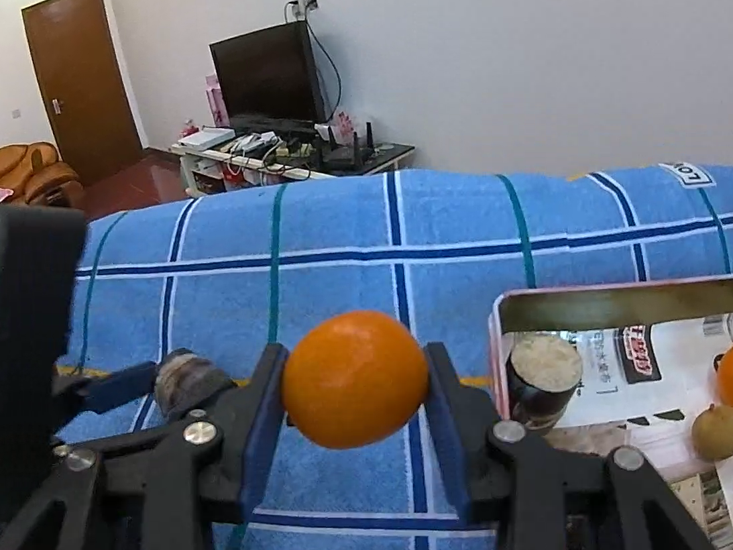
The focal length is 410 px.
(1) Checking: how far is the orange near column 354, row 380 from my camera right now? Roughly is fine. Spell it out.
Solution: four inches
(2) How far into the scene is the white label near column 693, row 178, counting from the camera? Roughly is fine. Spell it out.
Solution: nine inches
(3) Find the distance between the white label near column 693, row 178 and the orange near column 354, row 380. Roughly is fine. Spell it out.
Solution: eleven inches
